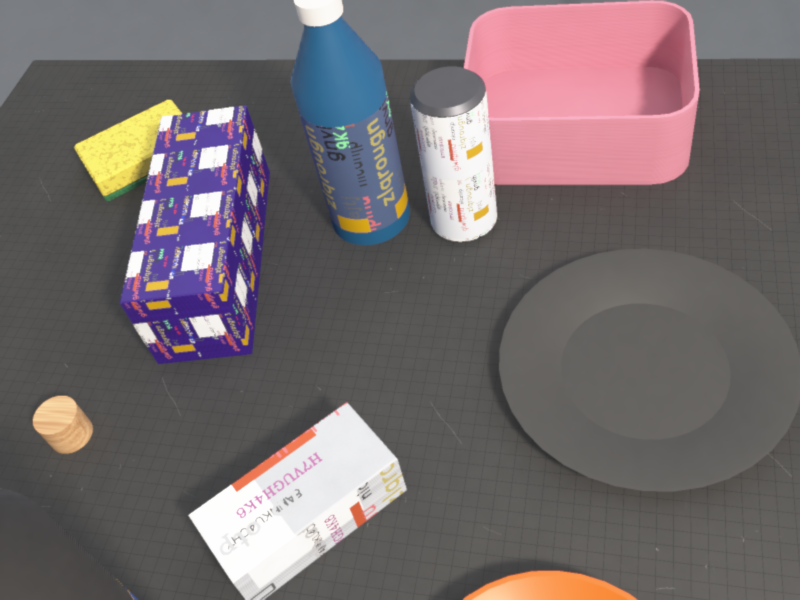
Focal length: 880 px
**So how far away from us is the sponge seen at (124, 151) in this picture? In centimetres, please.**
Estimated at 78.9 centimetres.

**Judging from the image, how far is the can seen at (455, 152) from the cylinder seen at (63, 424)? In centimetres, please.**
33.1 centimetres

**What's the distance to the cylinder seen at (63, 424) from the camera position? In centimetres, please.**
61.0 centimetres.

